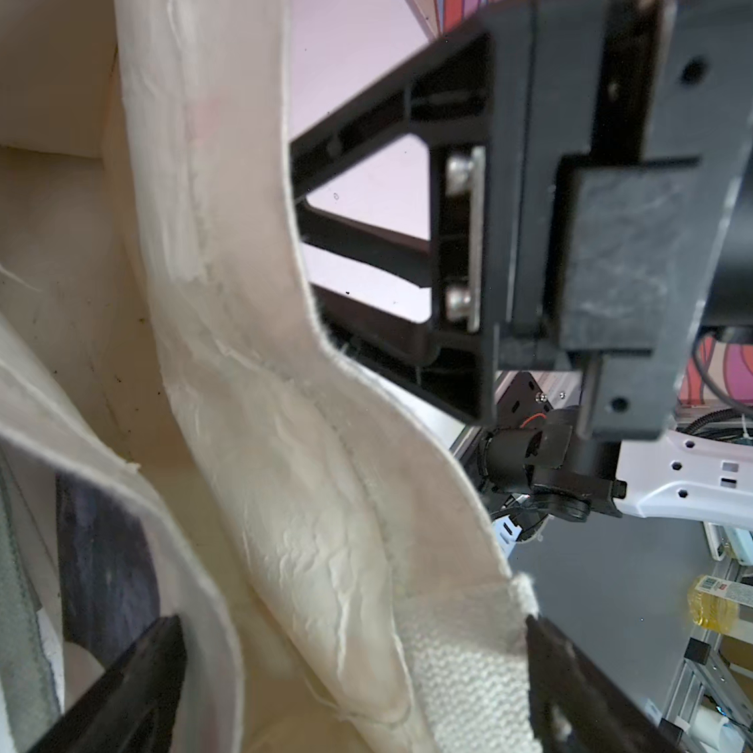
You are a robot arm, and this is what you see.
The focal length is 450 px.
(1) For a straight-on approach to the webbing handle seen at column 462, row 655, what lateral and vertical repositioning does the gripper need first? Reply in plain English.
Solution: Shift it 24 millimetres to the right and 3 millimetres down.
